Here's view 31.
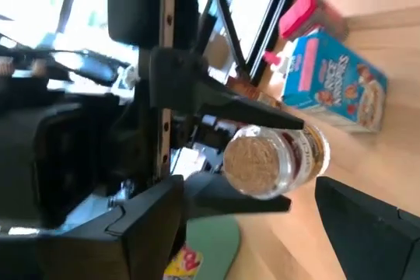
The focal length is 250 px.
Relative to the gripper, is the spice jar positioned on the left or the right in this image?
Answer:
Right.
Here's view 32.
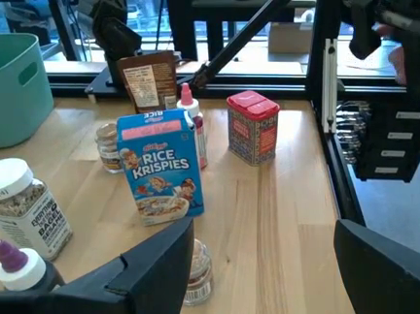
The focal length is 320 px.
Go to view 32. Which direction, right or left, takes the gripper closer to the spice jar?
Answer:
Left.
